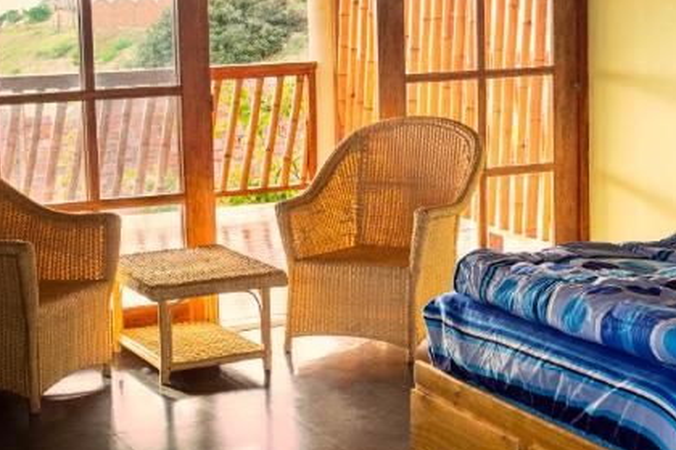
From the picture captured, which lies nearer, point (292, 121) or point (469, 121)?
point (469, 121)

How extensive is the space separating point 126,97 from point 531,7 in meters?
1.92

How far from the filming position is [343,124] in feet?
29.6

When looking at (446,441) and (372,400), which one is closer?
(446,441)

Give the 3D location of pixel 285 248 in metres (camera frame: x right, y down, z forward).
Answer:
(-0.20, 0.09, 6.08)

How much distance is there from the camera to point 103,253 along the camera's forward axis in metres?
5.78

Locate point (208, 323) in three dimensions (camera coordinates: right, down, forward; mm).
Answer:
(-536, 410, 6587)

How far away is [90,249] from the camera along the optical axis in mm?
5823

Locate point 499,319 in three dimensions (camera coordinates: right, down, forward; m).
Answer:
(0.45, 0.26, 4.35)

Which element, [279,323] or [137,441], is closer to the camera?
[137,441]

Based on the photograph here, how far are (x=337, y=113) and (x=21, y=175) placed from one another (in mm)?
3123

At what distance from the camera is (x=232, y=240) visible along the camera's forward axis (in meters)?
8.50

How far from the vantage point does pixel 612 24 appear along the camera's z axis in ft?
22.8

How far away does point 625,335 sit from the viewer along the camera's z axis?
382 centimetres

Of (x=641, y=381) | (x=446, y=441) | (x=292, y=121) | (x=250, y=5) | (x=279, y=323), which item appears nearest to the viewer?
(x=641, y=381)

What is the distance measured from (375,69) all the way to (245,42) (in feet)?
13.4

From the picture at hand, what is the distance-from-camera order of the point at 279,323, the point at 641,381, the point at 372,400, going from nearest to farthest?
1. the point at 641,381
2. the point at 372,400
3. the point at 279,323

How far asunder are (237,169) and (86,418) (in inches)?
172

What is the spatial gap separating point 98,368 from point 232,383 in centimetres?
58

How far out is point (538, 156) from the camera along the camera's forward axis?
7164 mm

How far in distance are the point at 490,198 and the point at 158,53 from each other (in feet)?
5.55

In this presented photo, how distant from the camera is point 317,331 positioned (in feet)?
20.0

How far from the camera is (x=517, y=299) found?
4274mm
